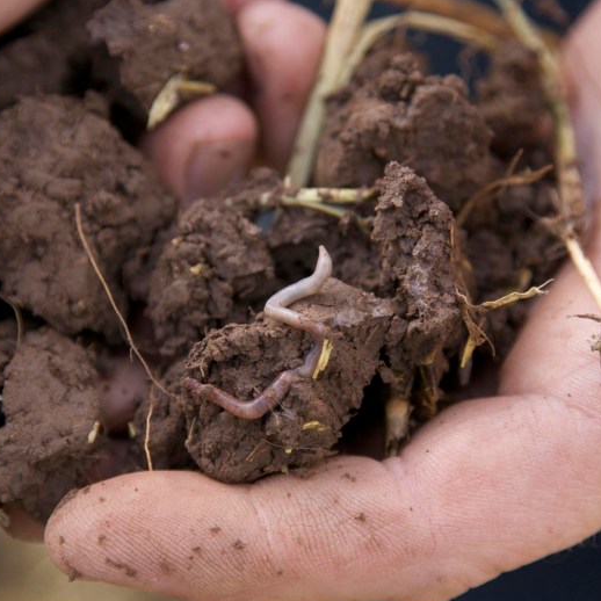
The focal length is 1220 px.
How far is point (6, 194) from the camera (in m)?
0.224
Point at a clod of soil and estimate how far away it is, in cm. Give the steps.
Pixel: (352, 337)
Endpoints: (203, 469), (451, 227)
Span in the image = √((451 - 203)² + (469 - 227)²) = 347 px
Real span ≈ 5.7 cm
Depth = focal length · real span / span in the image = 1220 · 5.7 / 347 = 20.0 cm
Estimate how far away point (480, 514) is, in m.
0.206
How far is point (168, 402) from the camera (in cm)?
21.5
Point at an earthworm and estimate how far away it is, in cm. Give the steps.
Pixel: (285, 376)
Endpoints: (234, 413), (330, 258)
Span in the image = √((330 - 234)² + (413 - 258)²) = 182 px
Real span ≈ 2.9 cm
Depth = focal length · real span / span in the image = 1220 · 2.9 / 182 = 19.4 cm
